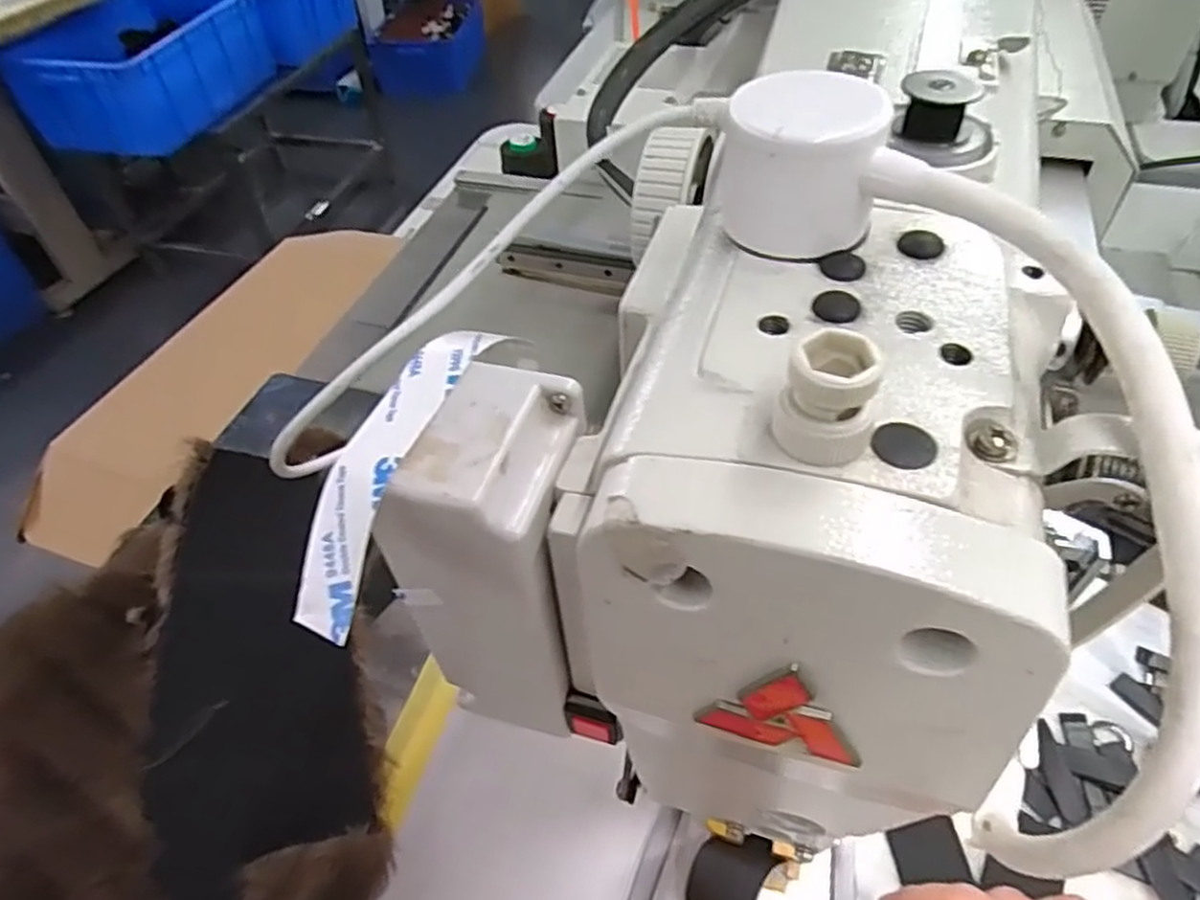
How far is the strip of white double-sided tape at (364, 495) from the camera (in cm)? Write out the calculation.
Edges: (467, 332), (298, 625)
Actual size ≈ 8.4 cm
Size in pixels = √((467 - 298)² + (625 - 332)²) = 338 px
Focal length ≈ 740 px
Depth = focal length × actual size / size in pixels = 740 × 8.4 / 338 = 18.4 cm
